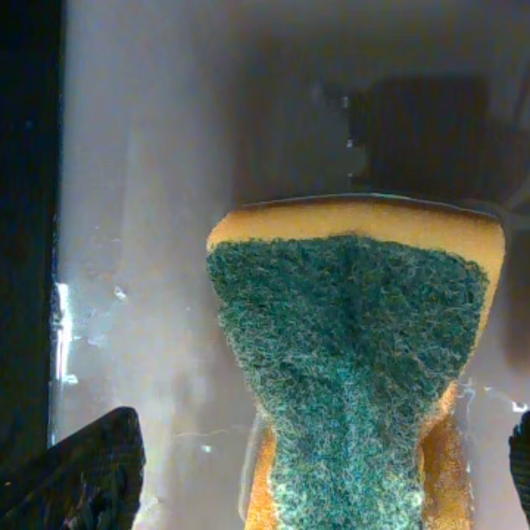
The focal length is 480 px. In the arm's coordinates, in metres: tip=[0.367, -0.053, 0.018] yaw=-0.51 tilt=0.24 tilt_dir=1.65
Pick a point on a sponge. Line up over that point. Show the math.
Sponge: at (355, 278)
Spot straight below the gripper: (323, 434)
Offset right in the image ≈ 0.006 m
Offset up in the image ≈ 0.034 m
Image right, in the arm's axes = (cos(yaw), sin(yaw)) = (cos(-0.51), sin(-0.51)) = (0.873, -0.488)
Image up, in the arm's axes = (-sin(yaw), cos(yaw)) = (0.488, 0.873)
Move = offset right × image right + offset up × image up = 0.006 × (0.873, -0.488) + 0.034 × (0.488, 0.873) = (0.022, 0.027) m
New position = tip + move = (0.367, -0.053) + (0.022, 0.027) = (0.389, -0.026) m
Length of the move = √(0.022² + 0.027²) = 0.035 m
Already lined up (within 0.02 m)? 0.035 ≥ 0.02, so no
